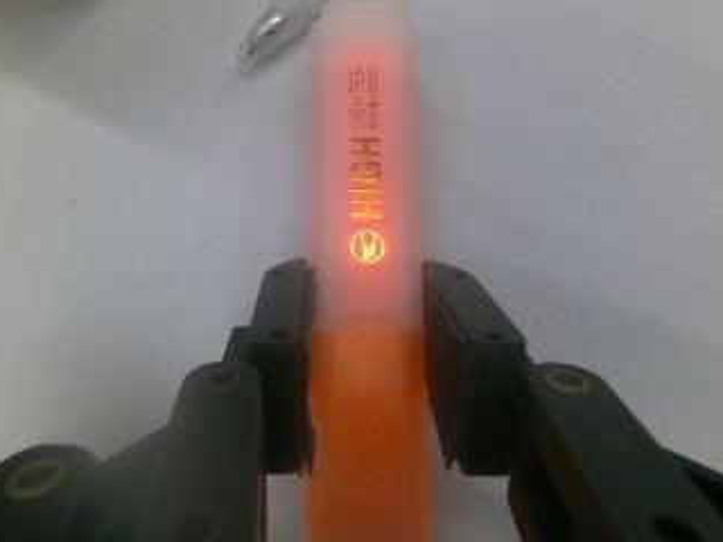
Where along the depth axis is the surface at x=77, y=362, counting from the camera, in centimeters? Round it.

12

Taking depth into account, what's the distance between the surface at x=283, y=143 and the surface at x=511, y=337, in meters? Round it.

0.09

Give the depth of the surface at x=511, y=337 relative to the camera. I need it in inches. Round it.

3

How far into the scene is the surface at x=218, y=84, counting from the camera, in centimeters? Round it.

14

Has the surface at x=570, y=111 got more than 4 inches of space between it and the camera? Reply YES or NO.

YES

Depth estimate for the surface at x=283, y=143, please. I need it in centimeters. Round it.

13

